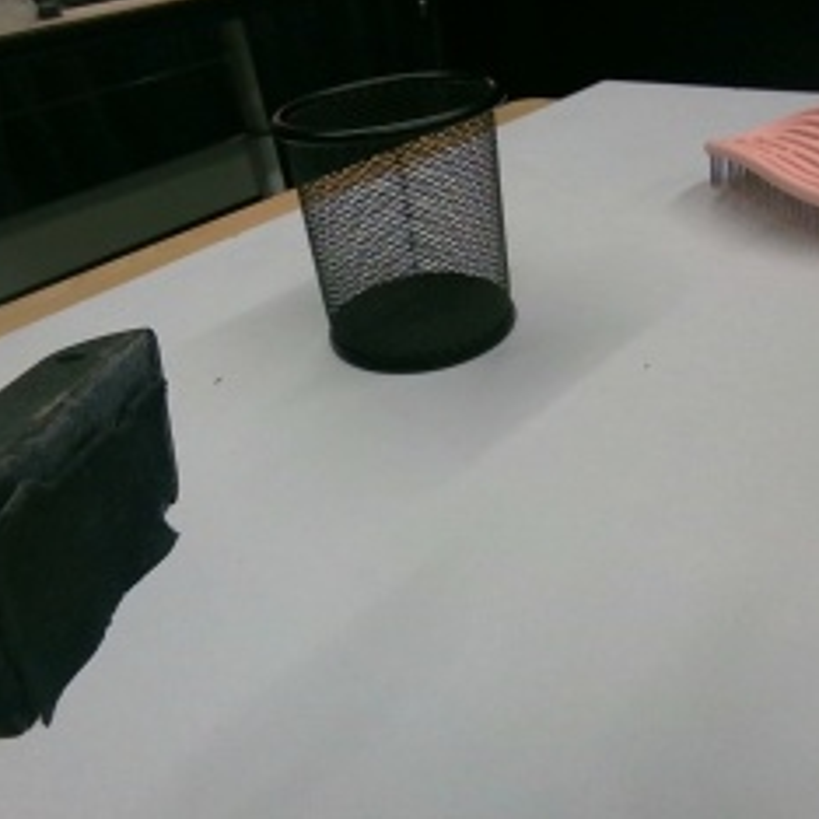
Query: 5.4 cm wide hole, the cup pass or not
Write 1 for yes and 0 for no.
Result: 0
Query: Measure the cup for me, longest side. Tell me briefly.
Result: Maybe 12.6 cm.
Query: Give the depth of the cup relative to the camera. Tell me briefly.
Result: Close to 27.7 cm.
